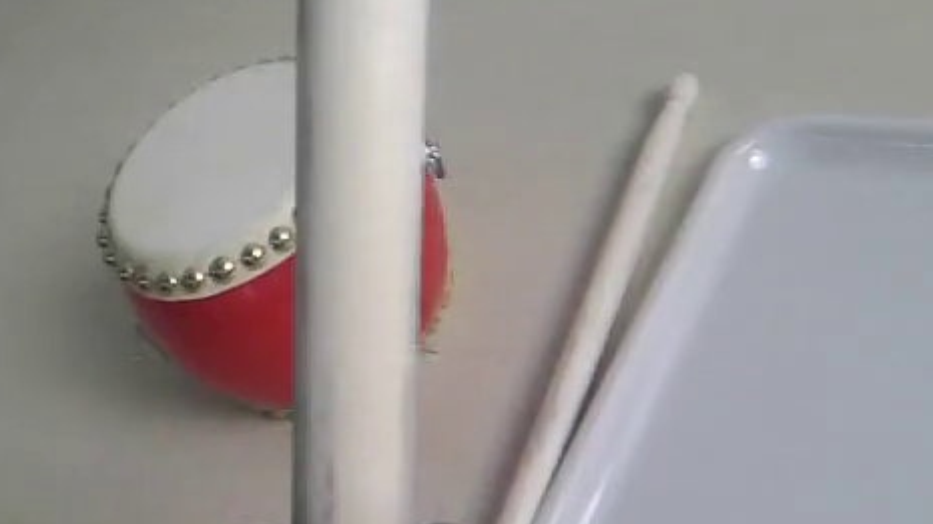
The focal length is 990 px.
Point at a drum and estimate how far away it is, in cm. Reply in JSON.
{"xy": [195, 235], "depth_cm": 34.9}
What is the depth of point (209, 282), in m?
0.35
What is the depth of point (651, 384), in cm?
35.3
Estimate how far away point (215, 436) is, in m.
0.44
